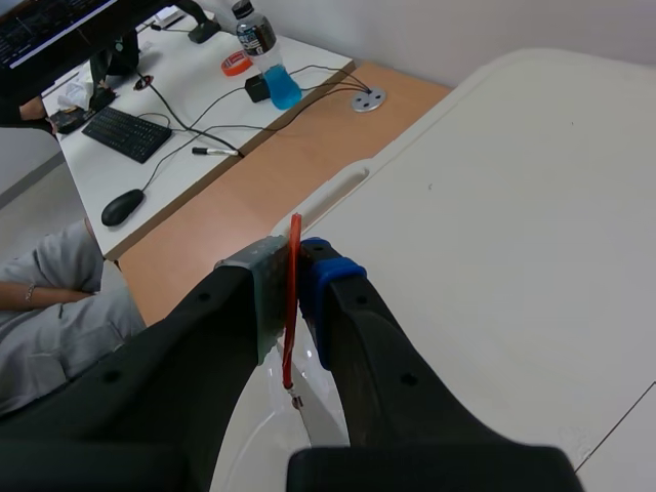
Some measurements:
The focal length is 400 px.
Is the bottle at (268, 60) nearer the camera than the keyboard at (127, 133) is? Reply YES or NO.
YES
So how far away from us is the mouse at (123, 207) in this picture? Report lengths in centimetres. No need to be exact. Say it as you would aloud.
eighty-five centimetres
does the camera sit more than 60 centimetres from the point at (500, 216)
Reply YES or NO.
NO
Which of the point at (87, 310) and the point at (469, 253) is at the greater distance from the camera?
the point at (87, 310)
